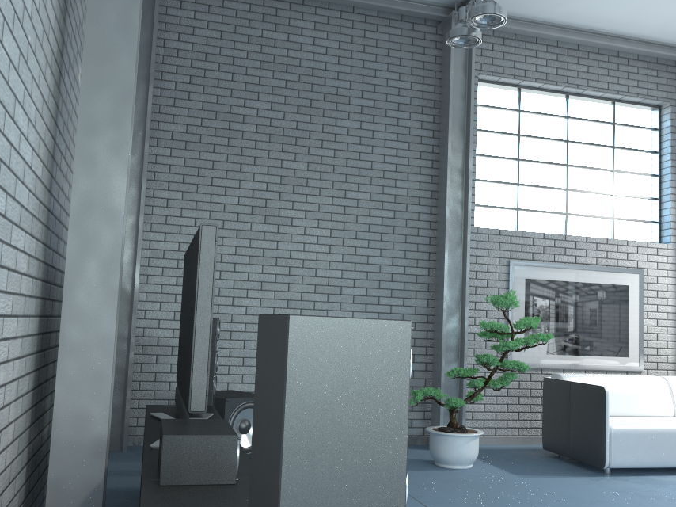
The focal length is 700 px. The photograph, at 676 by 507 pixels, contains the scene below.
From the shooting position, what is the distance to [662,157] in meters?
7.34

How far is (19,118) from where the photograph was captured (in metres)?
2.17

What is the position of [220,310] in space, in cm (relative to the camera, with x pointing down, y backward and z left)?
(48, -592, 99)

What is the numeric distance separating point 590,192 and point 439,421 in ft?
9.58

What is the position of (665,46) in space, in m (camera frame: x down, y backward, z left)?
(-2.10, -7.07, -3.31)

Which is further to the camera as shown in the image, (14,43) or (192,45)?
(192,45)

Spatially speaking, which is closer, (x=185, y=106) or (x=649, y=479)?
(x=649, y=479)

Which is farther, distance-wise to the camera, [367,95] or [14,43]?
[367,95]

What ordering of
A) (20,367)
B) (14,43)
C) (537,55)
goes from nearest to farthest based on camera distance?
(14,43), (20,367), (537,55)

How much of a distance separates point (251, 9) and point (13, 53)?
4484 mm

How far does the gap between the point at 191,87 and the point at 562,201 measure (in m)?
3.79

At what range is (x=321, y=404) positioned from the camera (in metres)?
1.19

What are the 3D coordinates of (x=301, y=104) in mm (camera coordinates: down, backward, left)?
(-1328, -6259, 320)

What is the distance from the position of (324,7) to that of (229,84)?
1158 millimetres

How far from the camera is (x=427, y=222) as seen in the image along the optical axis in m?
6.47

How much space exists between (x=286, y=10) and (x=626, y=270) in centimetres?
413

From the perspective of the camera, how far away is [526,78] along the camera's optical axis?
271 inches

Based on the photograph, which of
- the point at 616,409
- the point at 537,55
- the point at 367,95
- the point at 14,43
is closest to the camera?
the point at 14,43

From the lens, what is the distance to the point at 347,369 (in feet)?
3.99

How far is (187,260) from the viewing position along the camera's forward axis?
3.65m

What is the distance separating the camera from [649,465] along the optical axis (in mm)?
5271

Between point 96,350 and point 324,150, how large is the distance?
388 cm

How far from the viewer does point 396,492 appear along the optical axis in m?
1.24
